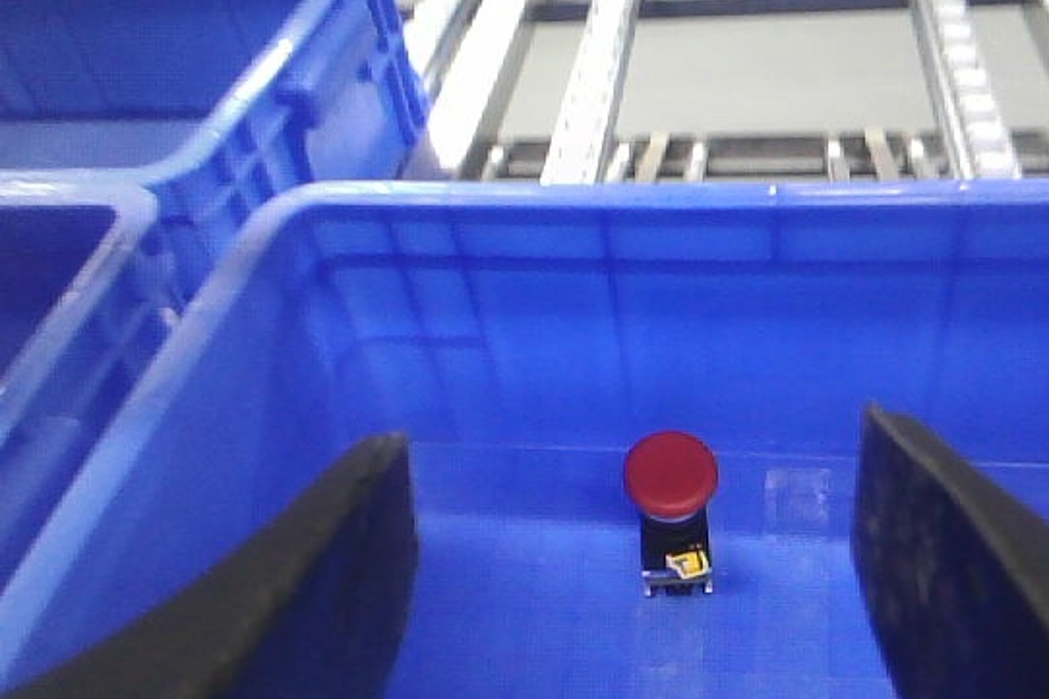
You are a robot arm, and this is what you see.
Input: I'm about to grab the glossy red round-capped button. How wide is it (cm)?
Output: 3.7
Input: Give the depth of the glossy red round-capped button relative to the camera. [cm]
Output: 38.6
